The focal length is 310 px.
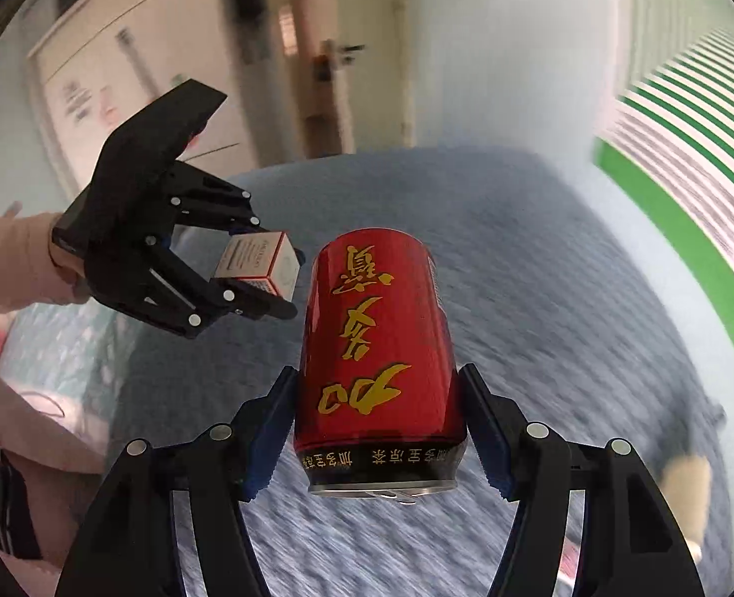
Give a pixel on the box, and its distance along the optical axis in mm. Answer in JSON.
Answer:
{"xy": [257, 262], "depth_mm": 160}

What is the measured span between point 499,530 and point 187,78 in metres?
2.116

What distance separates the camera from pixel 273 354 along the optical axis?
282 millimetres

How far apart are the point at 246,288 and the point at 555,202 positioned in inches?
18.99

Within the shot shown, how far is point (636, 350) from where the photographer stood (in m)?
0.234

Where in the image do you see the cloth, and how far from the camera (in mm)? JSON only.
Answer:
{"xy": [550, 279], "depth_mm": 311}

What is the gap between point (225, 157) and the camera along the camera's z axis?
5.358 feet

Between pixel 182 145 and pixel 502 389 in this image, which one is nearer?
pixel 182 145

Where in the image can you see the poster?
[700, 169]

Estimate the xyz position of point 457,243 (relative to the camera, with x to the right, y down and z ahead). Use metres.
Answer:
(0.112, -0.069, 0.365)

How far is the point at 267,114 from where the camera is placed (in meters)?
1.825

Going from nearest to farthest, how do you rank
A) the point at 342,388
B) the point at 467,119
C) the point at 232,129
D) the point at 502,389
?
the point at 342,388, the point at 502,389, the point at 467,119, the point at 232,129

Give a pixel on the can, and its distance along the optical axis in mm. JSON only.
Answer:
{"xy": [375, 349], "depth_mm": 84}

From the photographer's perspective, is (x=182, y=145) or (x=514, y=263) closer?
(x=182, y=145)

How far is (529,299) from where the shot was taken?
29.6cm

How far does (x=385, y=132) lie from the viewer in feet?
6.095

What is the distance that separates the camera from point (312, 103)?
2972 mm

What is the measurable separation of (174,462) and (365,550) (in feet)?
0.582

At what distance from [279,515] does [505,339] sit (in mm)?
251

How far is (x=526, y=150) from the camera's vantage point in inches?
22.38

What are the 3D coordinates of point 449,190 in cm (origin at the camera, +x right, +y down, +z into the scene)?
(13.0, -17.3, 45.2)
